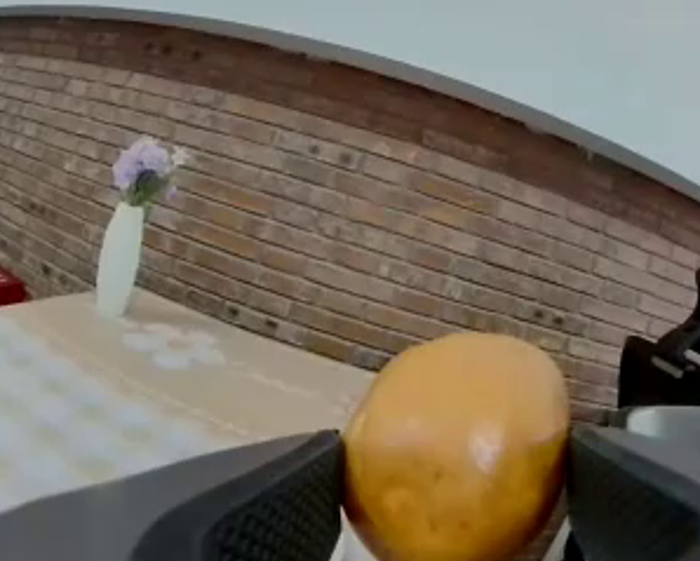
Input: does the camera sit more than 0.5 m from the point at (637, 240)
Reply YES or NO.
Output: YES
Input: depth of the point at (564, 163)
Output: 0.80 m
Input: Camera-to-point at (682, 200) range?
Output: 0.73 m
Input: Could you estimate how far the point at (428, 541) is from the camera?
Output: 0.07 m
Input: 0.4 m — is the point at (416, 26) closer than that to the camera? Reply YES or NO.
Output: NO
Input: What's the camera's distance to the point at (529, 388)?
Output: 0.09 m
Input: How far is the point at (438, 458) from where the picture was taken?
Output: 0.08 m
